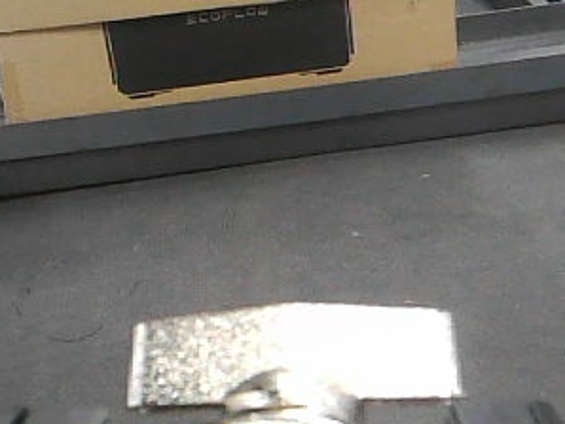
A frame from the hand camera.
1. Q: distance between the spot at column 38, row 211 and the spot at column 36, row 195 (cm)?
3.3cm
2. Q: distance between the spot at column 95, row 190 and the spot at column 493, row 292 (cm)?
42.0cm
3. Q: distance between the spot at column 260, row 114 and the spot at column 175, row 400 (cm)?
76.3cm
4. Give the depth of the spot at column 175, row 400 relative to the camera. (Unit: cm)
16.4cm
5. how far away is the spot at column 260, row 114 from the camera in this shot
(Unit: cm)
91.6cm
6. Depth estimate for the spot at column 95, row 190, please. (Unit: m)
0.935m
